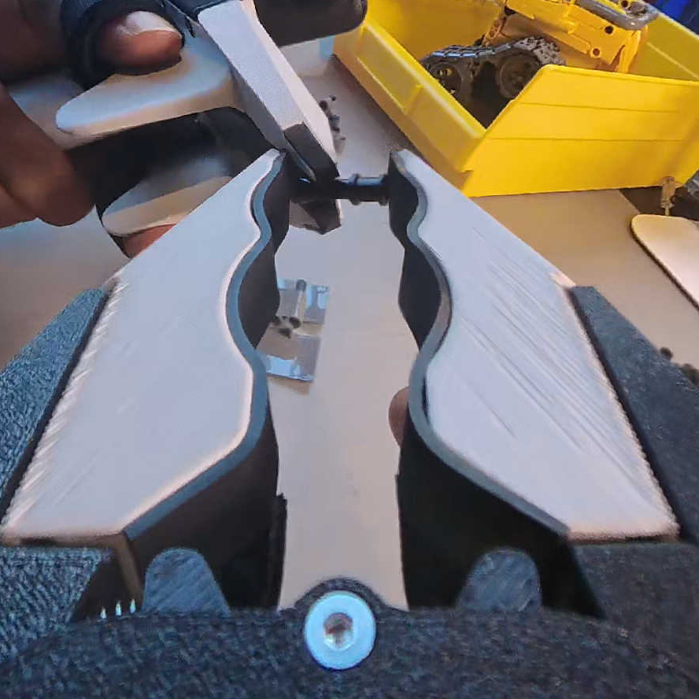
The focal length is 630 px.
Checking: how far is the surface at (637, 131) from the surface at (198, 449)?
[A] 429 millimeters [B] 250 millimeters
[A] 429 millimeters
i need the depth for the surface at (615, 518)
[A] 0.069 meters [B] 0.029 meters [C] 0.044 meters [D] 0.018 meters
[A] 0.069 meters
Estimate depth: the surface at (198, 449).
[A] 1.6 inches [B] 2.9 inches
[B] 2.9 inches
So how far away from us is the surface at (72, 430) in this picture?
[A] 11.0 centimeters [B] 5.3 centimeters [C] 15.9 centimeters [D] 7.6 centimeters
[D] 7.6 centimeters
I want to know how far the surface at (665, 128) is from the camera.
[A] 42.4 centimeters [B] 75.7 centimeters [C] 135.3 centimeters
[A] 42.4 centimeters
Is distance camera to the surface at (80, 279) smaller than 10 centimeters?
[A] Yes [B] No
[B] No
